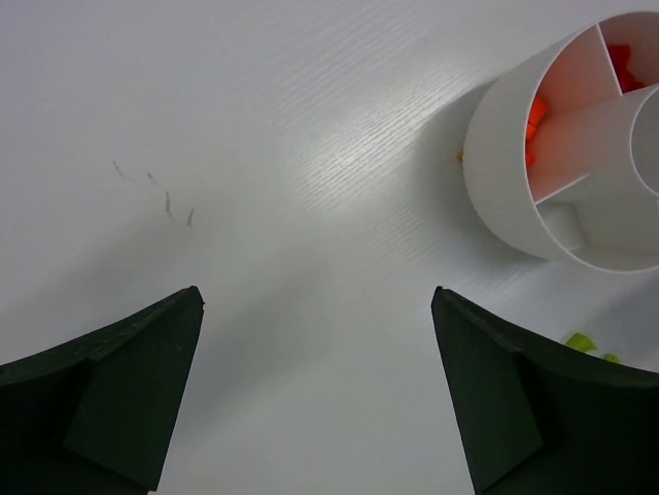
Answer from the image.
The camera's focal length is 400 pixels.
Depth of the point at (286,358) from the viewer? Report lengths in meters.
Approx. 0.304 m.

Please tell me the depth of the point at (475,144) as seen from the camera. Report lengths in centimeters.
Approx. 26.6 cm.

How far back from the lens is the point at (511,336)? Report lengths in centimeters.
Approx. 9.5 cm.

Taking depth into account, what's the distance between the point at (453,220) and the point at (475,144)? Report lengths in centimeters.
Approx. 6.6 cm.

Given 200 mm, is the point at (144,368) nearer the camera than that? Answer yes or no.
Yes.

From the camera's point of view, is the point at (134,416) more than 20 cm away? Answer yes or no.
No.

